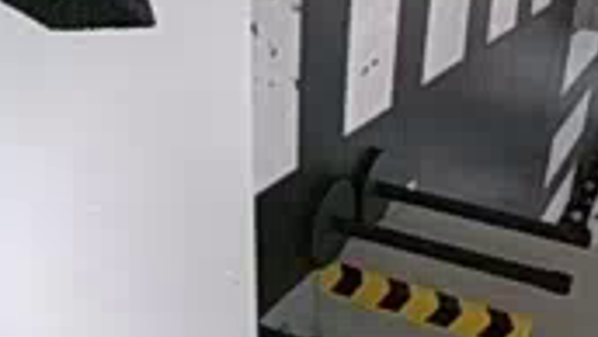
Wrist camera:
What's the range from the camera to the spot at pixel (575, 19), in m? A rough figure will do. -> ~6.26 metres
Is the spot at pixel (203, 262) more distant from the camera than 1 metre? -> no
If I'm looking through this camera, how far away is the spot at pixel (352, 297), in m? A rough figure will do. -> ~2.70 metres
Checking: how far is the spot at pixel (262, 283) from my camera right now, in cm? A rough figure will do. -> ~242 centimetres
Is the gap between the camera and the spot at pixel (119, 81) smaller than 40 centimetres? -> no
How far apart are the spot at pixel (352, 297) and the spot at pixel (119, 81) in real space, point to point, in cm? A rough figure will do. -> ~225 centimetres
